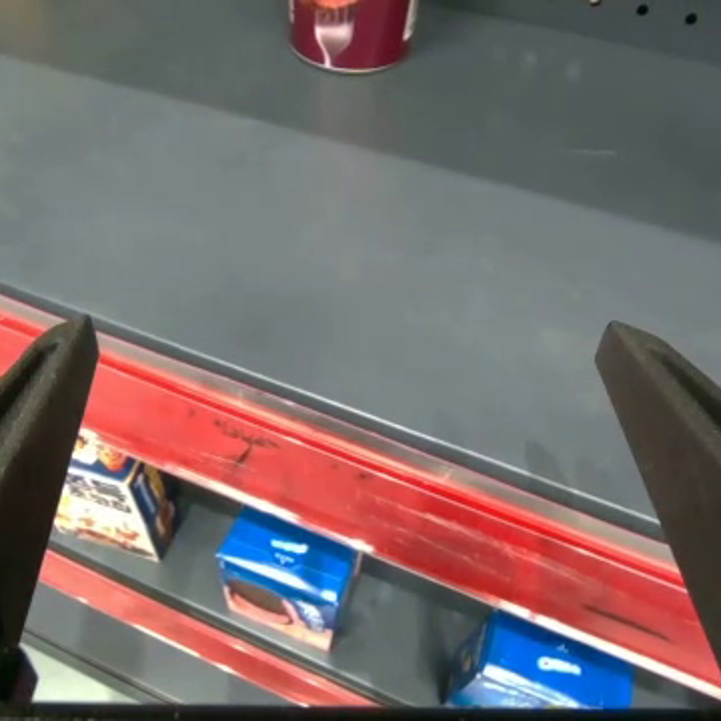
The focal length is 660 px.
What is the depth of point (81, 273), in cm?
27.1
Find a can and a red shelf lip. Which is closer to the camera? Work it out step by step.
Can: pixel (351, 33), depth ≈ 32.9 cm
Red shelf lip: pixel (489, 539), depth ≈ 23.1 cm
Depths: 23.1 < 32.9
Answer: red shelf lip
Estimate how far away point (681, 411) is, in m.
0.097
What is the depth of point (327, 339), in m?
0.255
